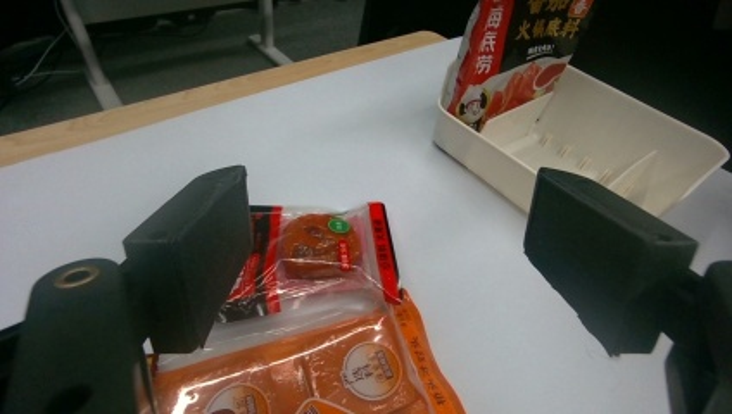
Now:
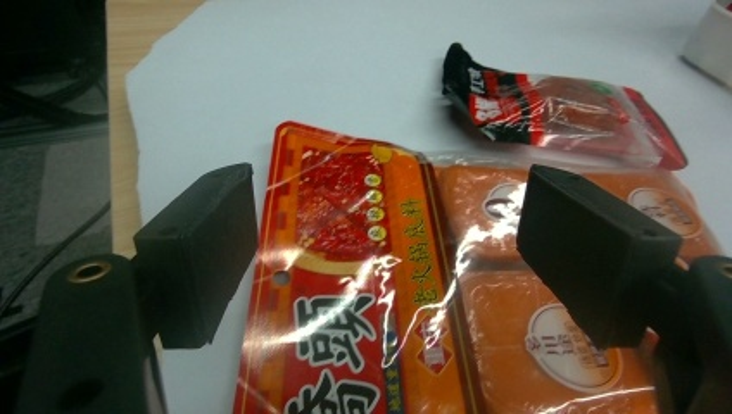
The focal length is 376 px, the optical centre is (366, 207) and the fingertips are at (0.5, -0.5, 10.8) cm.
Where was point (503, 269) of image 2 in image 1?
out of view
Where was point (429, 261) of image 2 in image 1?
out of view
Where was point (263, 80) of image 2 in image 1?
out of view
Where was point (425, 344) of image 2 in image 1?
out of view
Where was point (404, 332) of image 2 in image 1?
out of view
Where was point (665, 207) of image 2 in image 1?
[374, 363]
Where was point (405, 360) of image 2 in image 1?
out of view
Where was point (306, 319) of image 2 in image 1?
out of view
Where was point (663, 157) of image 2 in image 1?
[384, 294]
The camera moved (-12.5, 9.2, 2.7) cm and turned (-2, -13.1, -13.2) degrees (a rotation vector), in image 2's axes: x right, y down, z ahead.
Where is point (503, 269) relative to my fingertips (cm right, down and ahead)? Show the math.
Match in image 1: out of view, so can't triangulate
Depth by eye ≈ 16.8 cm
Right of the camera = (x − centre x) × depth ÷ focal length = (503 − 366) × 16.8 ÷ 376 = 6.1 cm
Down from the camera = (y − centre y) × depth ÷ focal length = (269 − 207) × 16.8 ÷ 376 = 2.8 cm
From the fingertips = (right, down, depth) − fingertips = (6.1, 2.8, 16.8) − (0.5, -0.5, 10.8) = (5.6, 3.3, 6.0) cm
Would closing now pinch that exact spot? no
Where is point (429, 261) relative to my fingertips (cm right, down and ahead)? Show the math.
Match in image 1: out of view, so can't triangulate
Depth by eye ≈ 17.0 cm
Right of the camera = (x − centre x) × depth ÷ focal length = (429 − 366) × 17.0 ÷ 376 = 2.8 cm
Down from the camera = (y − centre y) × depth ÷ focal length = (261 − 207) × 17.0 ÷ 376 = 2.4 cm
From the fingertips = (right, down, depth) − fingertips = (2.8, 2.4, 17.0) − (0.5, -0.5, 10.8) = (2.3, 2.9, 6.2) cm
Would closing now pinch that exact spot? no
